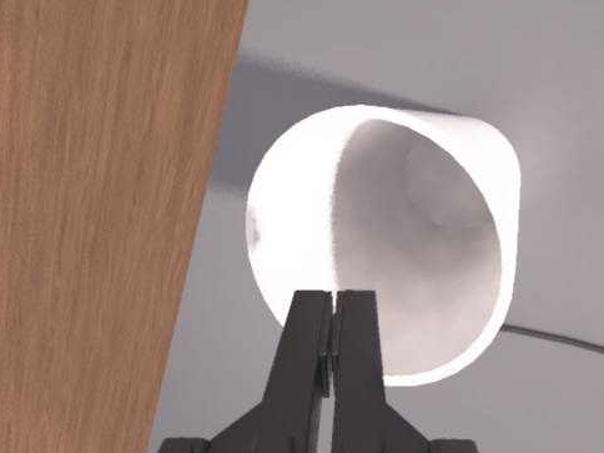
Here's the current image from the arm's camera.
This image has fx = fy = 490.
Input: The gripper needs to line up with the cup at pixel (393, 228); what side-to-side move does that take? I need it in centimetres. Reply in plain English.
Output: Measured left/right from the fingertips, the cup at pixel (393, 228) sits 1.7 centimetres to the right.
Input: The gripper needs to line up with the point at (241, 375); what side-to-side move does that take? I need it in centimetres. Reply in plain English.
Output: Measured left/right from the fingertips, the point at (241, 375) sits 8.0 centimetres to the left.
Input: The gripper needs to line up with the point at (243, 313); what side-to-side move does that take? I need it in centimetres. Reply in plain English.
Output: Measured left/right from the fingertips, the point at (243, 313) sits 7.6 centimetres to the left.
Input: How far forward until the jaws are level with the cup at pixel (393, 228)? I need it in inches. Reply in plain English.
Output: In the gripper's forward direction, the gap from the tips to the cup at pixel (393, 228) measures 3.9 inches.
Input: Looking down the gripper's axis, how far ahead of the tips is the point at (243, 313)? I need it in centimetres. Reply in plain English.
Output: The remaining forward travel before the fingers are even with the point at (243, 313) is 14.0 centimetres.
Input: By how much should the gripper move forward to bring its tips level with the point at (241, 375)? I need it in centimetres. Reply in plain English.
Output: Along where the gripper points, the separation between its tips and the point at (241, 375) is 12.6 centimetres.
